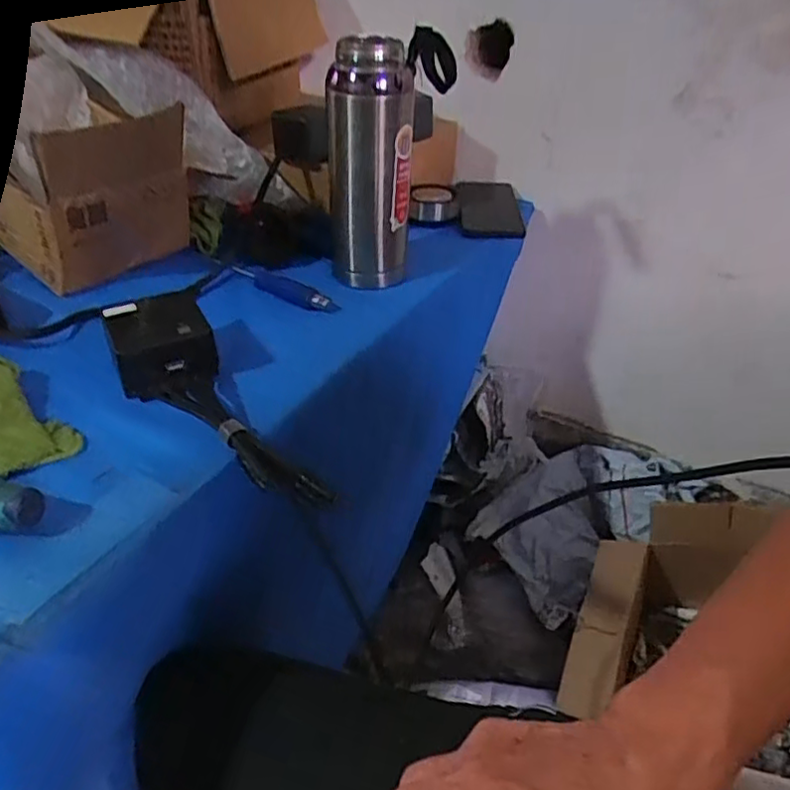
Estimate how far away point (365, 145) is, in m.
0.59
